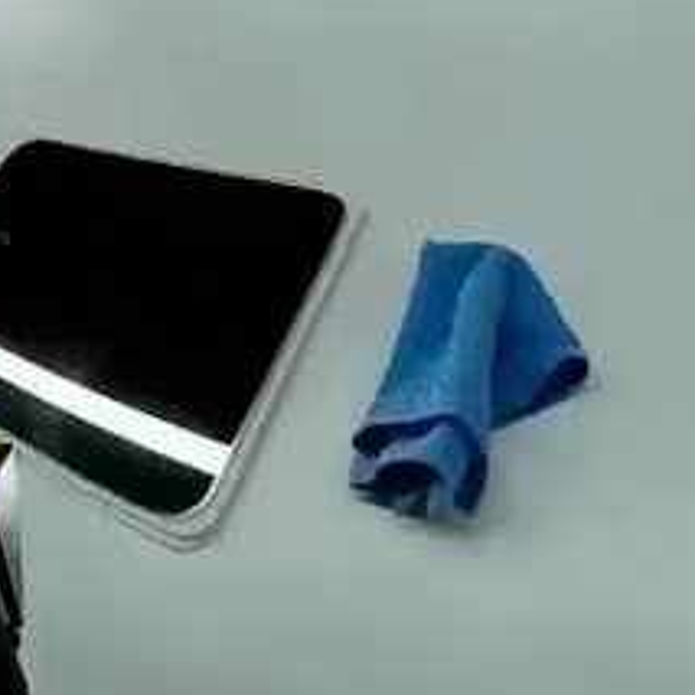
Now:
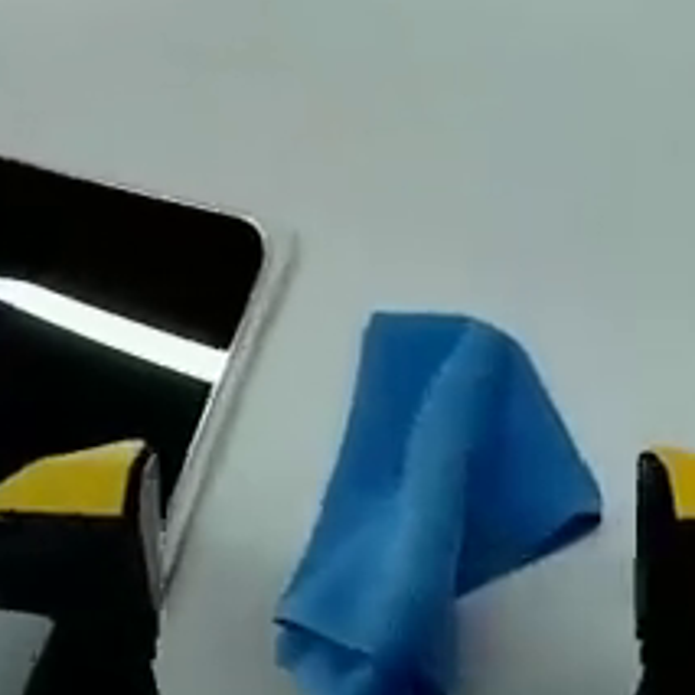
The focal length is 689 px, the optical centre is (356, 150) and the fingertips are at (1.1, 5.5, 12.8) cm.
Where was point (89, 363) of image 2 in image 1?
[194, 301]
